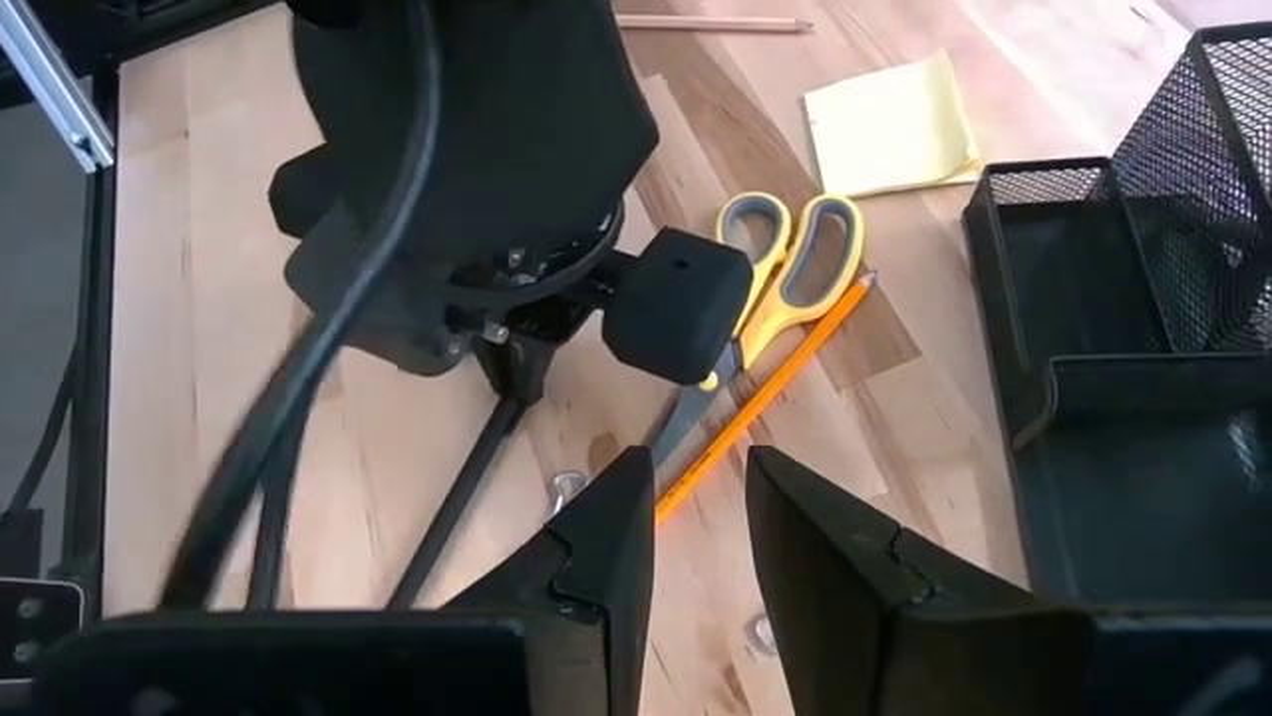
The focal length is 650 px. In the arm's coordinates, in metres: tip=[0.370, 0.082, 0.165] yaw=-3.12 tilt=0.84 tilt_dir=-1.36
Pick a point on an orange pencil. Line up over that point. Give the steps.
Orange pencil: pixel (718, 448)
Going straight down, the gripper lands at: (762, 589)
Offset right in the picture ≈ -0.015 m
Offset up in the picture ≈ 0.058 m
Picture right, in the arm's axes = (cos(yaw), sin(yaw)) = (cos(-3.12), sin(-3.12)) = (-1.000, -0.022)
Picture up, in the arm's axes = (-sin(yaw), cos(yaw)) = (0.022, -1.000)
Move = offset right × picture right + offset up × picture up = -0.015 × (-1.000, -0.022) + 0.058 × (0.022, -1.000) = (0.016, -0.058) m
Target = tip + move = (0.370, 0.082) + (0.016, -0.058) = (0.386, 0.024) m
Length of the move = √(0.016² + (-0.058)²) = 0.060 m
Lined up before moving (within 0.02 m)? 0.060 ≥ 0.02, so no
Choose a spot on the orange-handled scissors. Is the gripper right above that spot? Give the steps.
Orange-handled scissors: pixel (776, 311)
Going straight down, the gripper lands at: (762, 589)
Offset right in the picture ≈ 0.016 m
Offset up in the picture ≈ 0.121 m
Picture right, in the arm's axes = (cos(yaw), sin(yaw)) = (cos(-3.12), sin(-3.12)) = (-1.000, -0.022)
Picture up, in the arm's axes = (-sin(yaw), cos(yaw)) = (0.022, -1.000)
Move = offset right × picture right + offset up × picture up = 0.016 × (-1.000, -0.022) + 0.121 × (0.022, -1.000) = (-0.013, -0.121) m
Target = tip + move = (0.370, 0.082) + (-0.013, -0.121) = (0.357, -0.039) m
Length of the move = √((-0.013)² + (-0.121)²) = 0.122 m
Lined up (within 0.02 m)? 0.122 ≥ 0.02, so no
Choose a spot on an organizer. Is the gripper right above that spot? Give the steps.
Organizer: pixel (1119, 241)
Going straight down, the gripper lands at: (762, 589)
Offset right in the picture ≈ 0.164 m
Offset up in the picture ≈ 0.135 m
Picture right, in the arm's axes = (cos(yaw), sin(yaw)) = (cos(-3.12), sin(-3.12)) = (-1.000, -0.022)
Picture up, in the arm's axes = (-sin(yaw), cos(yaw)) = (0.022, -1.000)
Move = offset right × picture right + offset up × picture up = 0.164 × (-1.000, -0.022) + 0.135 × (0.022, -1.000) = (-0.161, -0.139) m
Target = tip + move = (0.370, 0.082) + (-0.161, -0.139) = (0.209, -0.057) m
Length of the move = √((-0.161)² + (-0.139)²) = 0.213 m
Lined up (within 0.02 m)? 0.213 ≥ 0.02, so no
